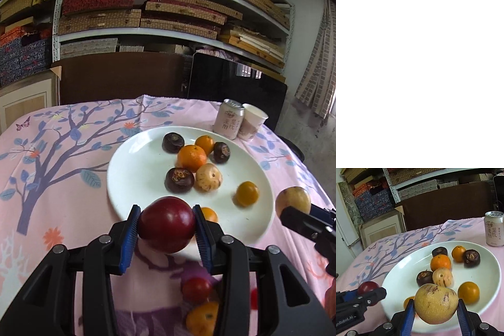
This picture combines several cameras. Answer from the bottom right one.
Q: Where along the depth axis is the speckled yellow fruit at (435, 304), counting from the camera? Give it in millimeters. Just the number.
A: 103
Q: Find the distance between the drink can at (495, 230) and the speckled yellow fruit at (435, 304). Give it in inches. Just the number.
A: 11.1
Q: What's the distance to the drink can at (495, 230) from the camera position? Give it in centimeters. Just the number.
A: 29.5
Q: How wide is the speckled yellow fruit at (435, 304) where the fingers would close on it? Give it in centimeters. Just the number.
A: 3.8
